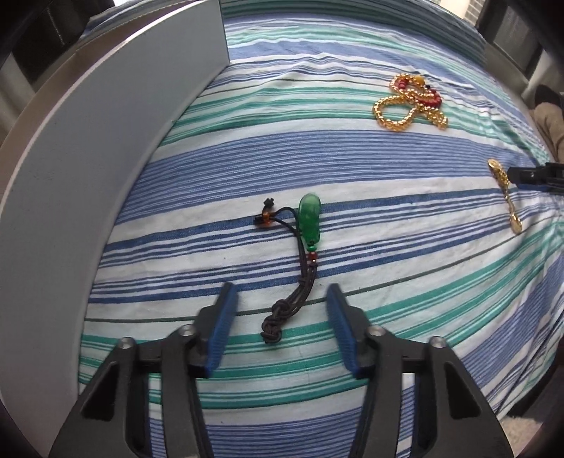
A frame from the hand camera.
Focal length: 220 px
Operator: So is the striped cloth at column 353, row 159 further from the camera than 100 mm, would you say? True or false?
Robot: True.
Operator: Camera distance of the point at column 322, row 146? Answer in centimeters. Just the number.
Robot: 15.0
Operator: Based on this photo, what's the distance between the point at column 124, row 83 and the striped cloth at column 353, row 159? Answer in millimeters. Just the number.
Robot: 171
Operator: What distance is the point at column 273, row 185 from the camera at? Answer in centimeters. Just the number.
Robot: 13.9
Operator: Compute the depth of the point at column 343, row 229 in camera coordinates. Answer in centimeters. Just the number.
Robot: 13.0
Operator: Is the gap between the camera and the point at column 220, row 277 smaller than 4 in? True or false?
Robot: False.
